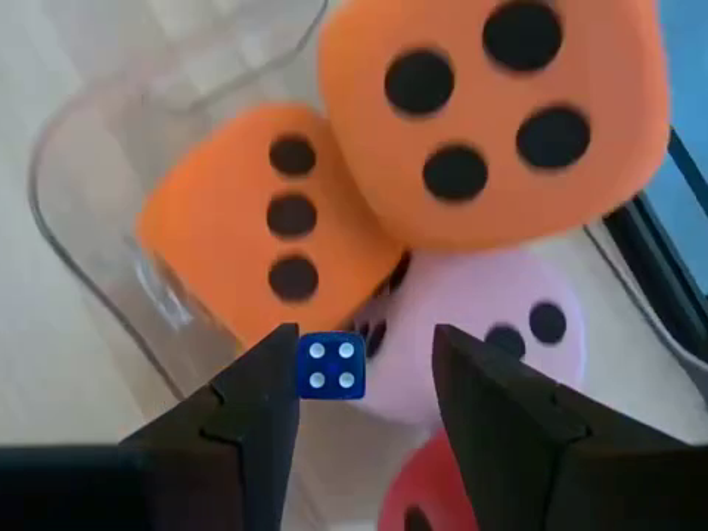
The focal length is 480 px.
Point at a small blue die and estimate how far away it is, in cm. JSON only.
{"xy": [332, 351], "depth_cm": 9.5}
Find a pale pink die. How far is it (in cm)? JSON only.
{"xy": [480, 292], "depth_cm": 15.7}
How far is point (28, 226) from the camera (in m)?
0.219
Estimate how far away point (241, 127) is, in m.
0.167
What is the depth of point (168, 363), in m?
0.225
